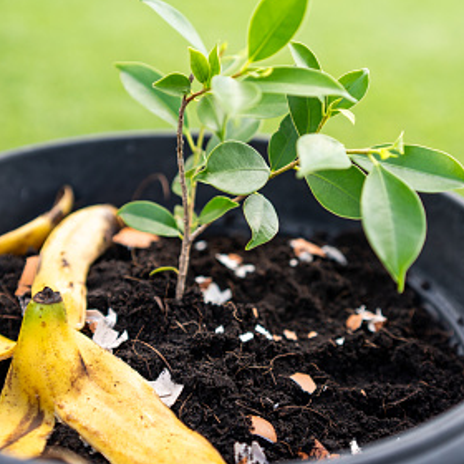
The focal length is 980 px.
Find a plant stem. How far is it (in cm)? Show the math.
Pixel: (184, 204)
Endpoints: (183, 96), (183, 295)
Size in pixels = 295 - 96 = 199 px
True size ≈ 12.7 cm
Depth = focal length * true size / size in pixels = 980 * 12.7 / 199 = 62.5 cm
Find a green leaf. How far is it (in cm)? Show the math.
Pixel: (393, 221)
Endpoints: (380, 164), (403, 289)
Size in pixels = sqrt((403 - 380)^2 + (289 - 164)^2) = 127 px
True size ≈ 6.0 cm
Depth = focal length * true size / size in pixels = 980 * 6.0 / 127 = 46.3 cm
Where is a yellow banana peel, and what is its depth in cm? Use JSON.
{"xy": [90, 401], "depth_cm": 53.9}
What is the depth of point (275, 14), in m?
0.497
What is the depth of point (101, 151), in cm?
75.8
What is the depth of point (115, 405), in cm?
54.0
